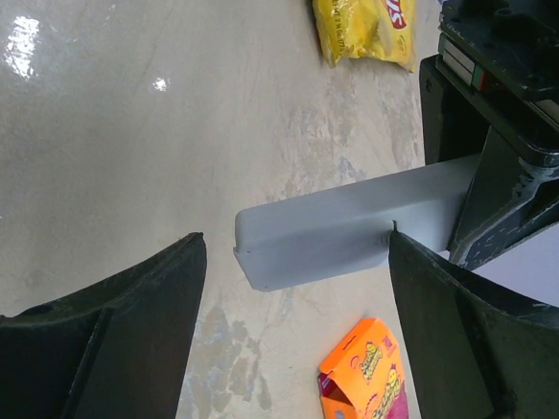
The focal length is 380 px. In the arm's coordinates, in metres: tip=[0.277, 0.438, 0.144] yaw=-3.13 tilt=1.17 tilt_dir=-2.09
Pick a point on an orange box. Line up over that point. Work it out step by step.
Orange box: pixel (361, 380)
Going straight down, the gripper lands at: (296, 240)
Offset right in the picture ≈ 0.217 m
Offset up in the picture ≈ -0.157 m
Picture right, in the arm's axes = (cos(yaw), sin(yaw)) = (cos(-3.13), sin(-3.13)) = (-1.000, -0.012)
Picture up, in the arm's axes = (-sin(yaw), cos(yaw)) = (0.012, -1.000)
Move = offset right × picture right + offset up × picture up = 0.217 × (-1.000, -0.012) + (-0.157) × (0.012, -1.000) = (-0.219, 0.154) m
New position = tip + move = (0.277, 0.438) + (-0.219, 0.154) = (0.058, 0.592) m
Length of the move = √((-0.219)² + 0.154²) = 0.268 m
Lined up before moving (within 0.02 m)? 0.268 ≥ 0.02, so no
